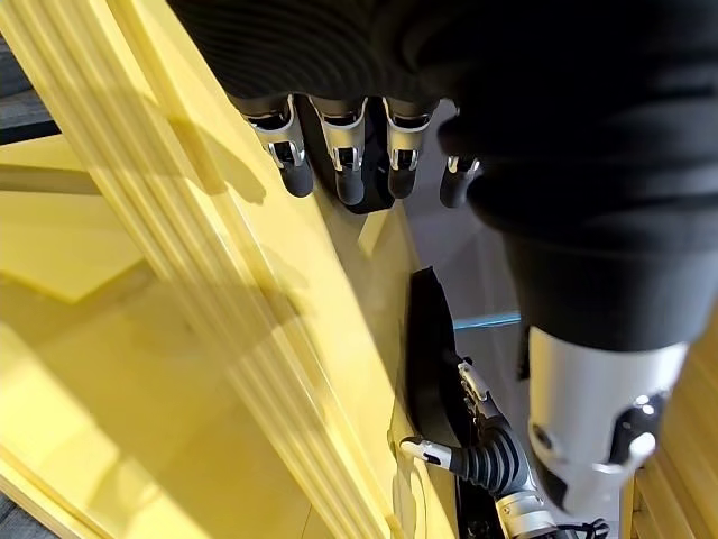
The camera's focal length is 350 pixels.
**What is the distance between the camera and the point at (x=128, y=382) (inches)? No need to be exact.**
18 inches.

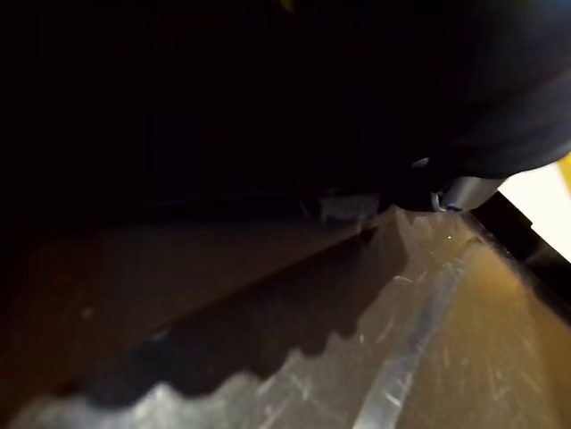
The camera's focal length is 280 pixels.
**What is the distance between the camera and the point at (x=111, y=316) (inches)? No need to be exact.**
3 inches.

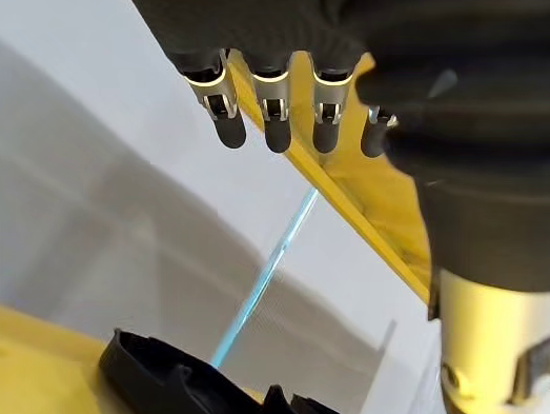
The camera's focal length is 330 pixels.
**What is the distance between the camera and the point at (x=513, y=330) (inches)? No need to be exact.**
3 inches.

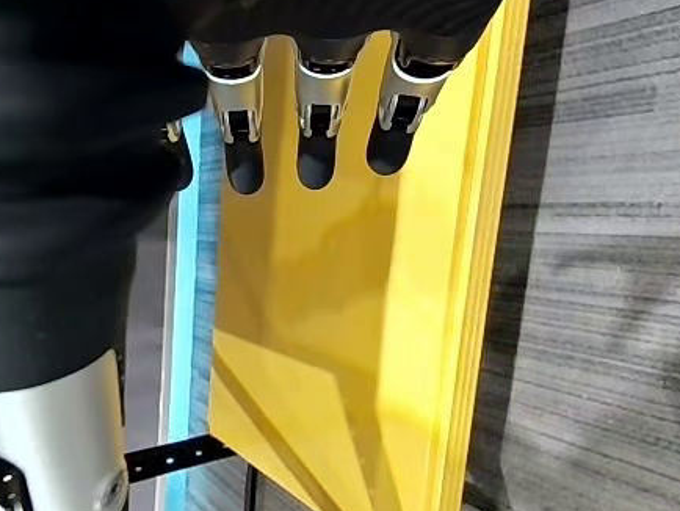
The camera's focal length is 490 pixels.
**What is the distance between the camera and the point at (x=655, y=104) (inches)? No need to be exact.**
21 inches.

